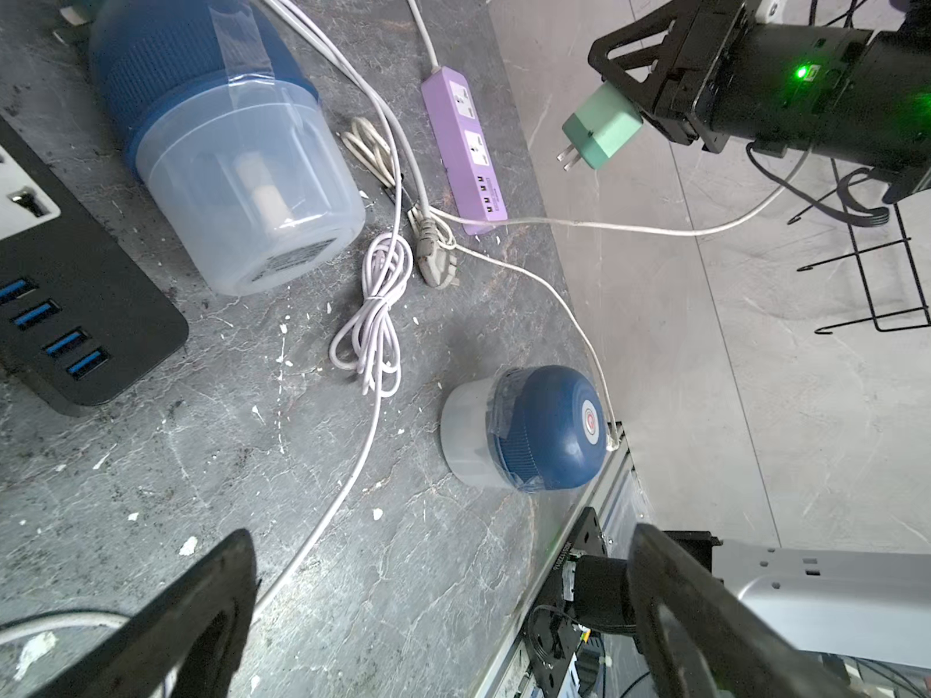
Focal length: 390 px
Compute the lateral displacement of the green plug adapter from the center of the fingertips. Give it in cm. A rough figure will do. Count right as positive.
+12
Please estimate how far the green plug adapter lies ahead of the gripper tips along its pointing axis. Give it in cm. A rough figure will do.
26
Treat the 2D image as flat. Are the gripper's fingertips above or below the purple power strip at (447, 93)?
below
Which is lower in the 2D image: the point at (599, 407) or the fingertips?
the fingertips
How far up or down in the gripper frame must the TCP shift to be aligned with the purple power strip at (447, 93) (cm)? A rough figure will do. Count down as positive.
-11
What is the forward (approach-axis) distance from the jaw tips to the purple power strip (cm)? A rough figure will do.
40
